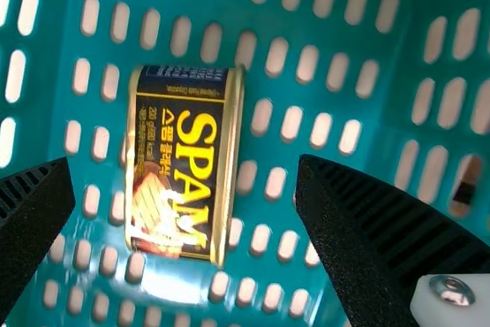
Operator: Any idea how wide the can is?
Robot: Something like 5.1 centimetres.
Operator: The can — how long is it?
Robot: 9.3 centimetres or so.
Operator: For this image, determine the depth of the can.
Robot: Approximately 16.0 centimetres.
